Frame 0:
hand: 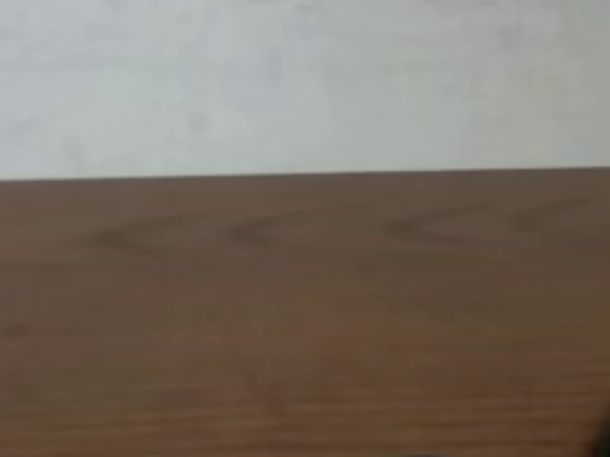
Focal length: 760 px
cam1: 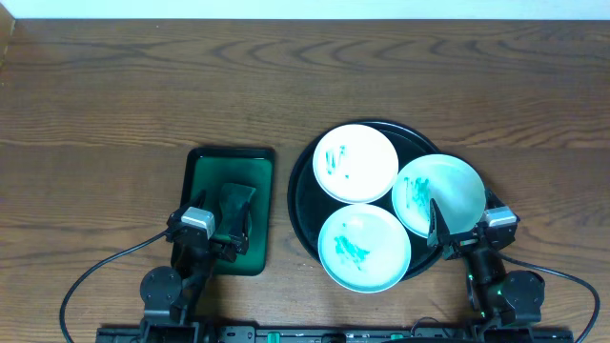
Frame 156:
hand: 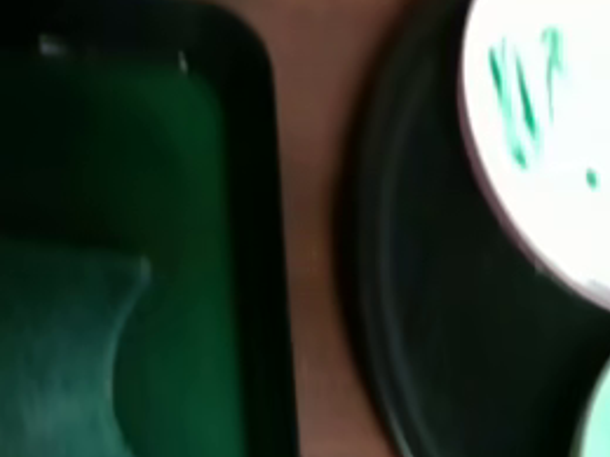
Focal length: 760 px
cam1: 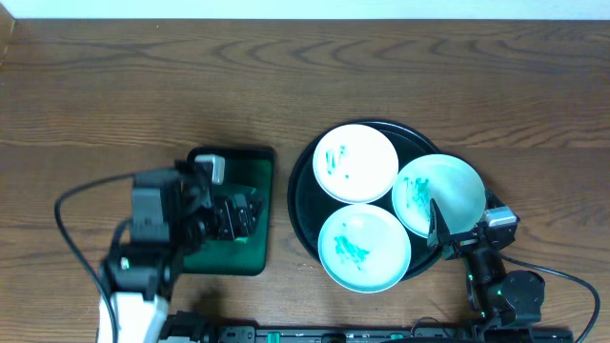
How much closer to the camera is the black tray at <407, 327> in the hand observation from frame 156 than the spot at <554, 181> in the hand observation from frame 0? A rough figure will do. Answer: 14 inches
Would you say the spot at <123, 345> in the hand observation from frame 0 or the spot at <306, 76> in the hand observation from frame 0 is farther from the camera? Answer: the spot at <306, 76> in the hand observation from frame 0
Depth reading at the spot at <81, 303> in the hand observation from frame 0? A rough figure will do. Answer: 18 inches
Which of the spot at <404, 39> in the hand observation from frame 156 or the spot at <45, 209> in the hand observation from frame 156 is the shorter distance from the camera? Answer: the spot at <45, 209> in the hand observation from frame 156
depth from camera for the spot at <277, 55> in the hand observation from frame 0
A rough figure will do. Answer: 24 inches
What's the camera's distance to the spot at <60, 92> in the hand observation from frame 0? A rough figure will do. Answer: 24 inches
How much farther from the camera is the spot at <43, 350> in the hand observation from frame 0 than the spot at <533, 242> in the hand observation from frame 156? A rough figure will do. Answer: 5 inches
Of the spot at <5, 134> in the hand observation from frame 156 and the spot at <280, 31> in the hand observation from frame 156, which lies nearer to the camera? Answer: the spot at <5, 134> in the hand observation from frame 156
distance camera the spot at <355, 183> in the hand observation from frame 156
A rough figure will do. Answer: 12 inches
